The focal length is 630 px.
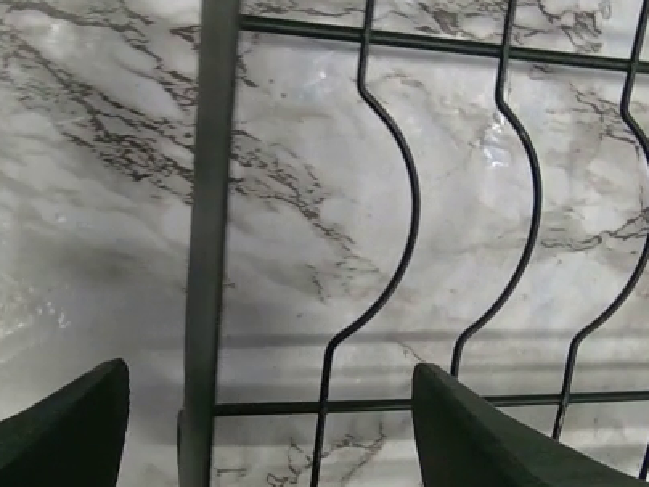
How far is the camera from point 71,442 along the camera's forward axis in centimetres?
10.7

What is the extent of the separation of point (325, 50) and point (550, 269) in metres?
0.096

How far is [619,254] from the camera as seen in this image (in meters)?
0.203

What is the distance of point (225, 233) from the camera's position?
0.167 m

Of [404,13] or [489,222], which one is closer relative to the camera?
[404,13]

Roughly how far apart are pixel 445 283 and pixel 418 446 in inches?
2.38

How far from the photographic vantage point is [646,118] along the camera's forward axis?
0.194m

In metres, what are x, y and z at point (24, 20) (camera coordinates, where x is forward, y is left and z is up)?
(0.144, 0.068, 0.051)

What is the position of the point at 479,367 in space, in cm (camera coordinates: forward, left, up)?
(19.9, -4.9, -3.9)

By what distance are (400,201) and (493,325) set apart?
0.170 feet

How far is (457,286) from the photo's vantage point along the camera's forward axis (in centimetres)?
19.0

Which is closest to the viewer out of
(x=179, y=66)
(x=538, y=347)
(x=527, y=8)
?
(x=179, y=66)

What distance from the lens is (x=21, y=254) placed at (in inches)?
6.07

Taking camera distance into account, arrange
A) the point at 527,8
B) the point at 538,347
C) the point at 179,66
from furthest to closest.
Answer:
the point at 538,347 > the point at 527,8 > the point at 179,66

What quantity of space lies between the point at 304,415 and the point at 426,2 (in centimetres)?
11.9

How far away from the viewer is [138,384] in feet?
0.557

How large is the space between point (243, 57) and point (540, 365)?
133mm

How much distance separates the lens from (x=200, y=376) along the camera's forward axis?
0.560ft

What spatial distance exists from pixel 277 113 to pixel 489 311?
88mm

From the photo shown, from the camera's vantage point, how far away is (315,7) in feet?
0.527

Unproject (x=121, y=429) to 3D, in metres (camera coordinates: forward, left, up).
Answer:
(0.138, 0.046, -0.042)

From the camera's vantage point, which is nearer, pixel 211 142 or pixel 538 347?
pixel 211 142

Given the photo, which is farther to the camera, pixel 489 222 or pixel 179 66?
pixel 489 222
